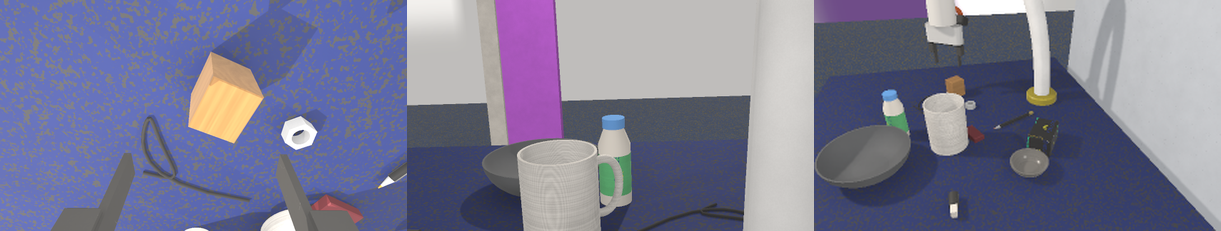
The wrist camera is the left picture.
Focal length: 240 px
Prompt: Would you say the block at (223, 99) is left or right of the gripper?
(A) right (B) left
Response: A

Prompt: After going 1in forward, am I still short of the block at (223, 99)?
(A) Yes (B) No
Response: A

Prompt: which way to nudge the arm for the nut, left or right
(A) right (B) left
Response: A

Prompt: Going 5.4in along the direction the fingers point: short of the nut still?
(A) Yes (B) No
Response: B

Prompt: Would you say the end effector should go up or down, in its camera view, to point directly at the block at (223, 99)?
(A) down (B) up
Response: B

